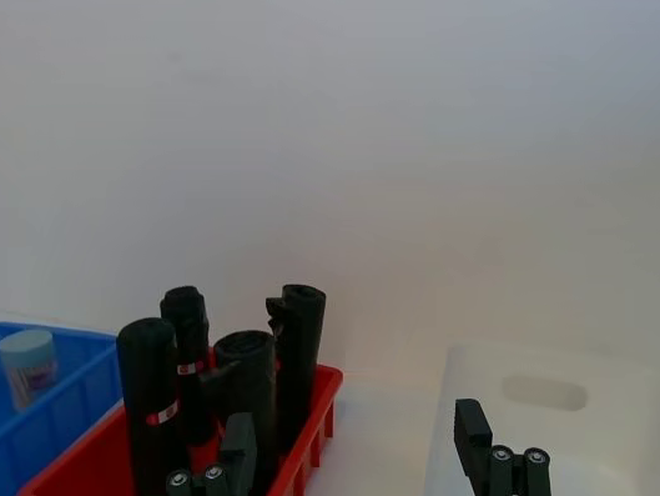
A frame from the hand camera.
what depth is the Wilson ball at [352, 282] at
No Wilson ball visible
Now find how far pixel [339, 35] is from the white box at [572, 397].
Approximately 16.6 inches
